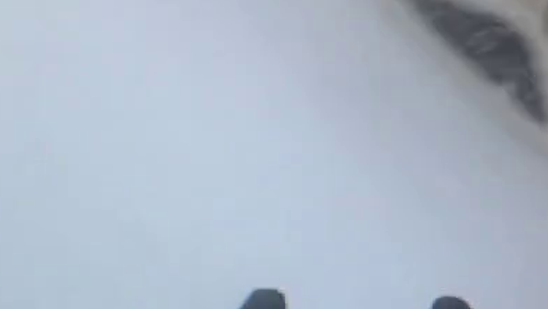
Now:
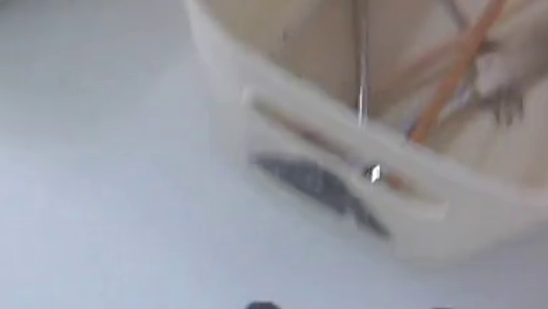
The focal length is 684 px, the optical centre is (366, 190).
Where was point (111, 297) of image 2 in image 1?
[210, 111]
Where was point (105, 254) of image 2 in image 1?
[208, 61]
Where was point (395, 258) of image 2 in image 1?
[517, 138]
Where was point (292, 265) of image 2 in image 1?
[406, 121]
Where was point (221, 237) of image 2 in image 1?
[336, 72]
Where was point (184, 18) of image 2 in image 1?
out of view
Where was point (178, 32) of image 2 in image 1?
out of view
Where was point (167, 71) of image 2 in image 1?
out of view
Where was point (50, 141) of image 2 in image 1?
out of view
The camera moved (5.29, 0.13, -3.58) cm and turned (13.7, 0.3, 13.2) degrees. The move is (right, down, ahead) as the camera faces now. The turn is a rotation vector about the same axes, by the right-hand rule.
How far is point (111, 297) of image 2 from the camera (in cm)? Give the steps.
Same point in image 1: (210, 111)
Lens distortion: small
Corrected for the turn = (210, 111) rotated by (-13.7, -0.3, -13.2) degrees = (210, 313)
Shift in x = 210 - 111 = 99 px
Pixels from centre = 210 - 366 = -156 px
Depth = (focal length * move right - pixels from centre * move ahead) / shift = (684 * 5.29 - (-156) * (-3.58)) / 99 = (3618.36 - 558.48) / 99 = 3059.88 / 99 = 30.9 cm
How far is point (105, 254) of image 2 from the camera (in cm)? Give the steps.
Same point in image 1: (208, 61)
Lens distortion: small
Corrected for the turn = (208, 61) rotated by (-13.7, -0.3, -13.2) degrees = (199, 264)
Shift in x = 199 - 105 = 94 px
Pixels from centre = 199 - 366 = -167 px
Depth = (focal length * move right - pixels from centre * move ahead) / shift = (684 * 5.29 - (-167) * (-3.58)) / 94 = (3618.36 - 597.86) / 94 = 3020.5 / 94 = 32.1 cm
